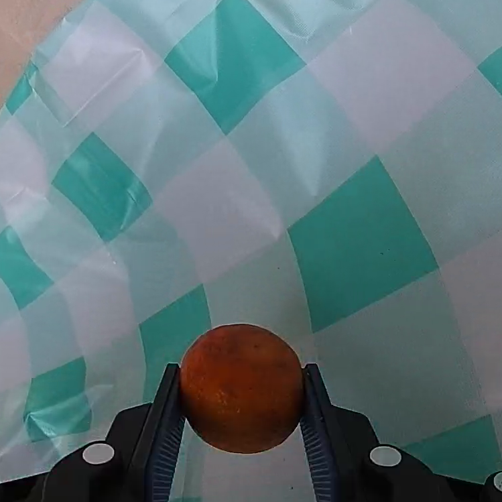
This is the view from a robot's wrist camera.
(1) Tell me how wide the brown fruit is. (in mm)
Solution: ~33 millimeters
